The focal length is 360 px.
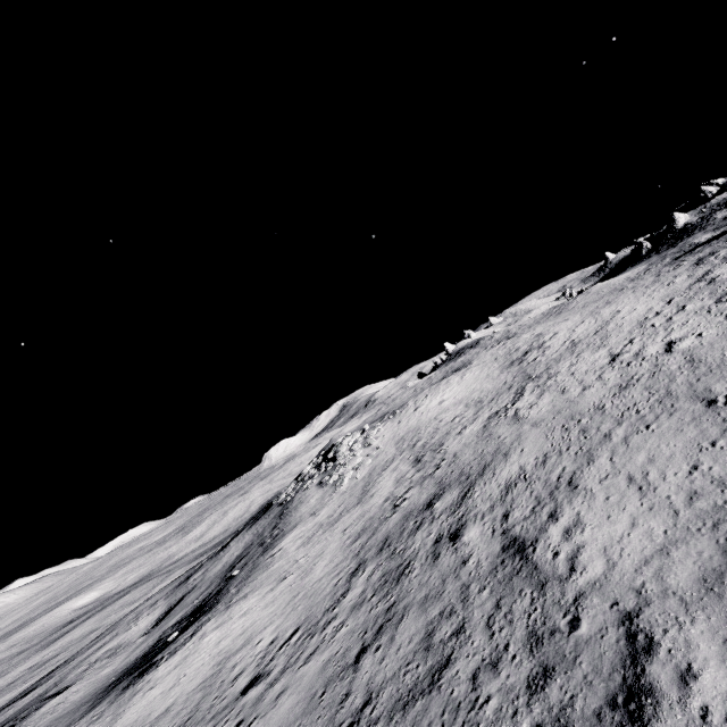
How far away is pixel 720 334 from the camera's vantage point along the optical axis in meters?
18.2

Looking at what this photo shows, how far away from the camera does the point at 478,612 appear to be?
37.9ft

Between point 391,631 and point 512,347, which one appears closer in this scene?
point 391,631

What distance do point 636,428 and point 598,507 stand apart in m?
4.87

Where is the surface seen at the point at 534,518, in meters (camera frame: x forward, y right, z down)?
(14.12, 6.64, 6.02)

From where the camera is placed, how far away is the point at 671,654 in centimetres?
755

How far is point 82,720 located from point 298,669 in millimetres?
15025

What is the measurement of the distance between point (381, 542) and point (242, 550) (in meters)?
22.2

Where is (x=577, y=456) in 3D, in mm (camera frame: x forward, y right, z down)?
(16094, 9480, 4099)

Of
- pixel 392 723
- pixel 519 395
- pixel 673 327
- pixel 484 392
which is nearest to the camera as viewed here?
pixel 392 723

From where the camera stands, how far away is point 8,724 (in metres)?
27.0

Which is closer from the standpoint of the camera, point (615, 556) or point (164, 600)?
point (615, 556)

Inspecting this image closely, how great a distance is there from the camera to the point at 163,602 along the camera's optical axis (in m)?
37.0

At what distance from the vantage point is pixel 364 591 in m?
16.2

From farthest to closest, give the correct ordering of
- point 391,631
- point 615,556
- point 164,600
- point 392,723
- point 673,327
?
1. point 164,600
2. point 673,327
3. point 391,631
4. point 615,556
5. point 392,723

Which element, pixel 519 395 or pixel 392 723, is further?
pixel 519 395

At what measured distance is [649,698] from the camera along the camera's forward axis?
7.09m

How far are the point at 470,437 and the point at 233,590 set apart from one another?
63.2 feet

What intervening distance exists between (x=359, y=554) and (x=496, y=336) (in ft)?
163

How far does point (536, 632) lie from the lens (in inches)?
387

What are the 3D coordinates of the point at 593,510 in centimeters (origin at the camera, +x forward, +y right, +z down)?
(1273, 805, 515)

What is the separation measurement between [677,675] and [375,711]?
763 centimetres

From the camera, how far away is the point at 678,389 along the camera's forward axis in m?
16.2
